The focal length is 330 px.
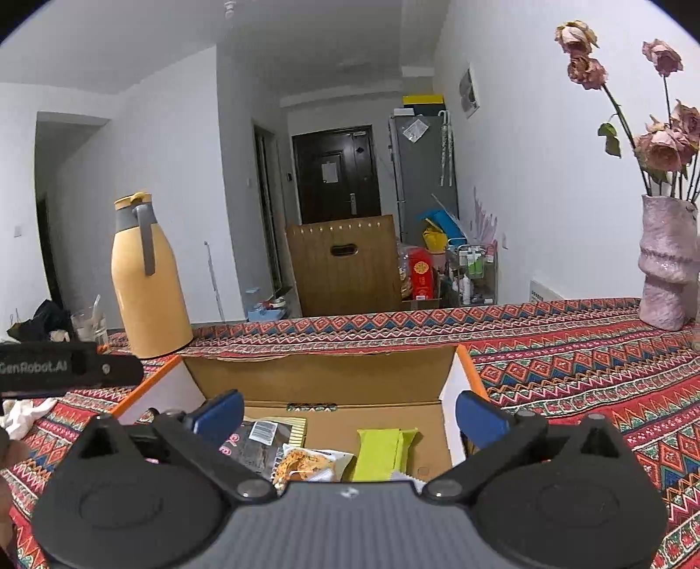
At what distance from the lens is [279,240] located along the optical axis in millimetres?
3871

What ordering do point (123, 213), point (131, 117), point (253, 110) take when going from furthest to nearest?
point (253, 110)
point (131, 117)
point (123, 213)

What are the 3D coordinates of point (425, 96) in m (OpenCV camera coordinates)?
(0.710, -2.108, 2.562)

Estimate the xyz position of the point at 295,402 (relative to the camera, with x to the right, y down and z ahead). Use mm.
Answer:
(-63, 98, 359)

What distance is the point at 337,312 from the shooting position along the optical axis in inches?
45.39

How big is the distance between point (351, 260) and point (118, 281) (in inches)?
30.78

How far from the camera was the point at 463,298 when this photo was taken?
1978mm

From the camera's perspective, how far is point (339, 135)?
165.08 inches

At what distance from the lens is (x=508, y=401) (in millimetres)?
318

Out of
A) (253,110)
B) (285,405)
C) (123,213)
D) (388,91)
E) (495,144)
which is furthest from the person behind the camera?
(388,91)

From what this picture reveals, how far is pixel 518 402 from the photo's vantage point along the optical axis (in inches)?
12.32

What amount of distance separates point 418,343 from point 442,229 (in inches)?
87.82

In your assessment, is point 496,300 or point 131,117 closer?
point 496,300

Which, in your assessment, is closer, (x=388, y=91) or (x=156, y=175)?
(x=156, y=175)

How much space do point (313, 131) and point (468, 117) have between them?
2.93m

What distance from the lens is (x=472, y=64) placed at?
151.4 centimetres

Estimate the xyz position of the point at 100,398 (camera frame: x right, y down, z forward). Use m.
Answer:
(-0.399, 0.131, 0.393)

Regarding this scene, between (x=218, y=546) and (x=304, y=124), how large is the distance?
5012 millimetres

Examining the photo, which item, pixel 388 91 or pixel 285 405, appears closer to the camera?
pixel 285 405

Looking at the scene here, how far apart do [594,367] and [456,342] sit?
0.705ft

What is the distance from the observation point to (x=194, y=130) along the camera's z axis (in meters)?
2.28

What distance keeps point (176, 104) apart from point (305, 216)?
268.6 cm

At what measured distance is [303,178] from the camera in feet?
14.69
